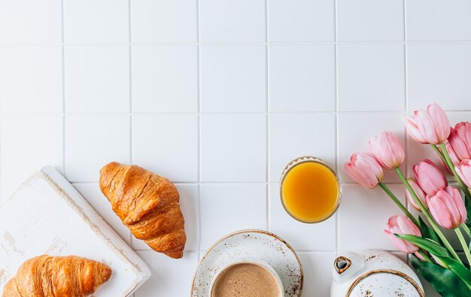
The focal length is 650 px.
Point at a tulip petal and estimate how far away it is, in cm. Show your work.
Position in the image: (439, 121)
Edge pixels: (433, 102), (445, 139)
Apparent size = sqrt((445 - 433)**2 + (139 - 102)**2) = 39 px
Physical size ~ 4.8 cm
Distance = focal length * physical size / apparent size = 650 * 4.8 / 39 = 80.0 cm
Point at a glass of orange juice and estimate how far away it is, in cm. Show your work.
Position in the image: (309, 190)
Edge pixels: (298, 157), (320, 221)
Apparent size = sqrt((320 - 298)**2 + (221 - 157)**2) = 68 px
Physical size ~ 8.5 cm
Distance = focal length * physical size / apparent size = 650 * 8.5 / 68 = 81.2 cm
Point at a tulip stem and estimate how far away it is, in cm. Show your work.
Position in the image: (427, 215)
Edge pixels: (396, 168), (461, 263)
Apparent size = sqrt((461 - 396)**2 + (263 - 168)**2) = 115 px
Physical size ~ 14.6 cm
Distance = focal length * physical size / apparent size = 650 * 14.6 / 115 = 82.5 cm
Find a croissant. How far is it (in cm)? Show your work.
Position in the image: (146, 206)
Edge pixels: (108, 163), (183, 249)
Apparent size = sqrt((183 - 108)**2 + (249 - 163)**2) = 114 px
Physical size ~ 14.5 cm
Distance = focal length * physical size / apparent size = 650 * 14.5 / 114 = 82.7 cm
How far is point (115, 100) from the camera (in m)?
0.880
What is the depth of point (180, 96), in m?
0.877
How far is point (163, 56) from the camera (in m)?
0.876
